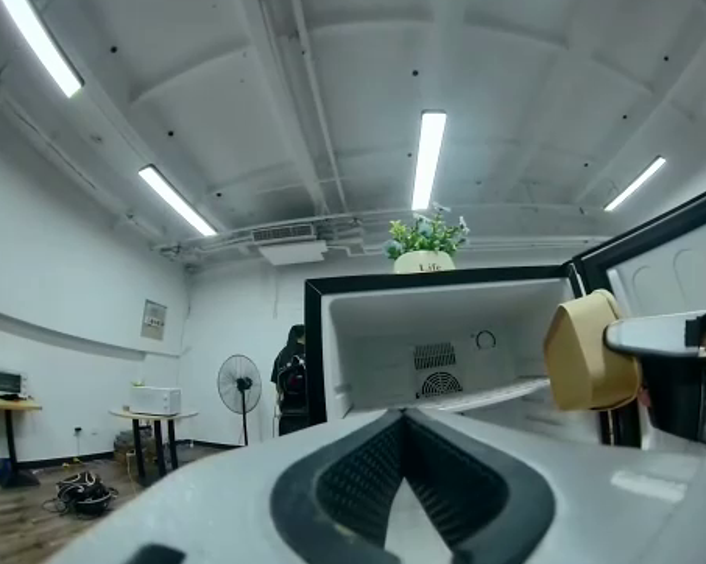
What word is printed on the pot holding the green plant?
The pot has the word "Life" on it.
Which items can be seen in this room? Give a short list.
Open fridge, potted plant, fan, tables, ceiling lights, tan container
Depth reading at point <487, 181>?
3.14 metres.
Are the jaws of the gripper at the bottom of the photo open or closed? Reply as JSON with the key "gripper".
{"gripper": "open"}
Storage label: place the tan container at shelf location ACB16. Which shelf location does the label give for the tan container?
The label gives shelf location ACB16.
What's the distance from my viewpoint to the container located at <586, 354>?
0.14 metres.
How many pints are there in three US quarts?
There are six pints in three US quarts.
